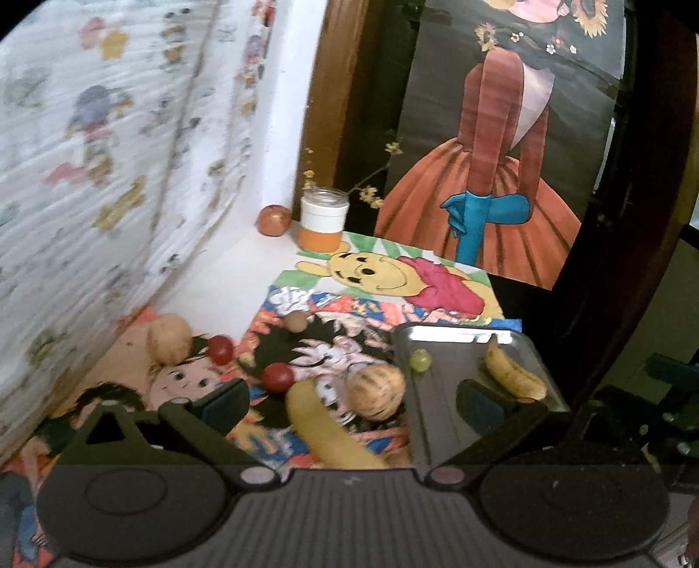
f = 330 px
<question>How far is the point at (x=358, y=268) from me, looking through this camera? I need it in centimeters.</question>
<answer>57.6 centimeters</answer>
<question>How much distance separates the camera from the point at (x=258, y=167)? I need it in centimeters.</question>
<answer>58.6 centimeters</answer>
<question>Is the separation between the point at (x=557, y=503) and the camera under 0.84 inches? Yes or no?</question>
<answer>No</answer>
